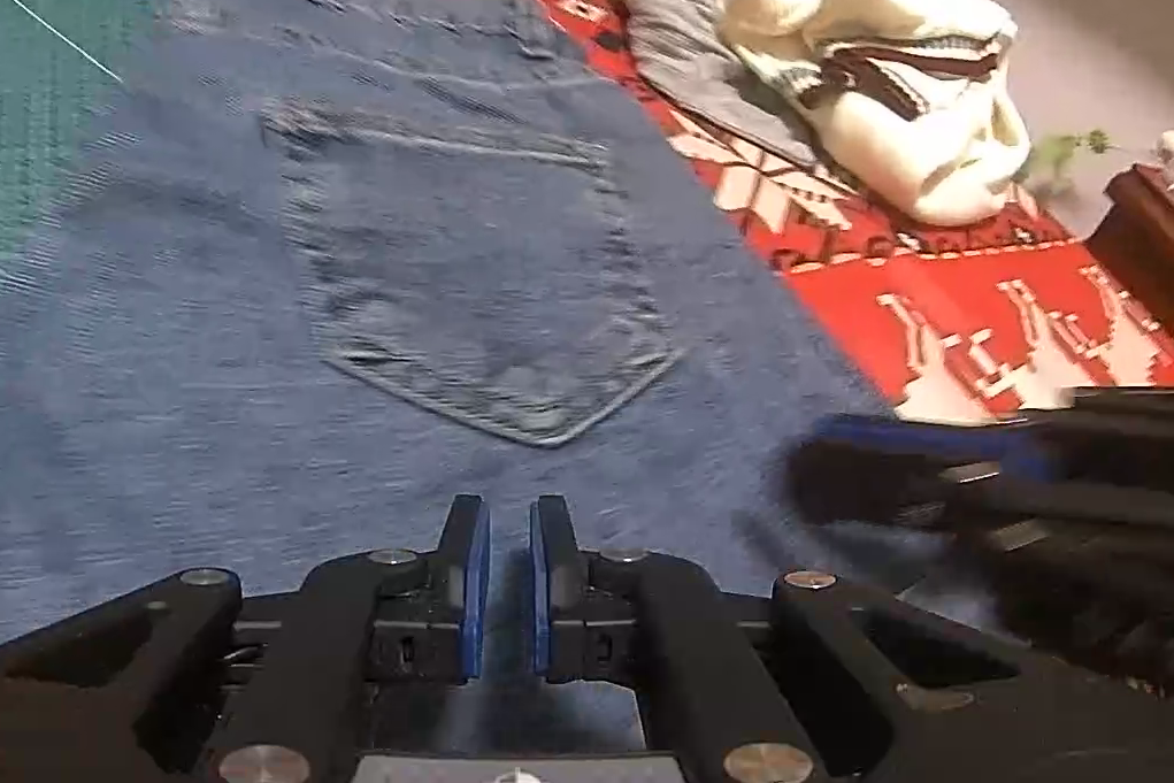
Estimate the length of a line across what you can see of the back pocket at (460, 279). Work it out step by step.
True size ≈ 10.3 cm
Edges: (302, 262), (654, 301)
Apparent size = √((654 - 302)² + (301 - 262)²) = 354 px
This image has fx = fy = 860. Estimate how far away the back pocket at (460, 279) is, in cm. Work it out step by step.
Distance from the camera = focal length · true size / apparent size = 860 · 10.3 / 354 = 25.0 cm
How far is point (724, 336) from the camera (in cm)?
25.3
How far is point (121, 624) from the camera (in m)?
0.080
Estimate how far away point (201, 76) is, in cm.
25.0
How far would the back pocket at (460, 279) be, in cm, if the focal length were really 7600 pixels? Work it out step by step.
Distance from the camera = focal length · true size / apparent size = 7600 · 10.3 / 354 = 221.1 cm
